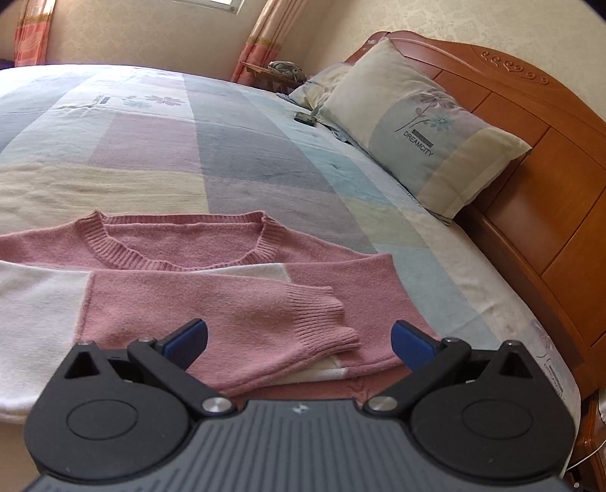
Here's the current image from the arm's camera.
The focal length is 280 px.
The distance between the lens and the spot at pixel (x=140, y=177) is 11.8 in.
The picture puts the spot at pixel (x=379, y=329) at a depth of 10.3 in.
The spot at pixel (x=116, y=251) and the spot at pixel (x=537, y=174) are 36.4 in apart.
Measured from the camera, the spot at pixel (x=452, y=381) is 3.0 in away.
The picture puts the spot at pixel (x=116, y=251) at a depth of 8.2 in.
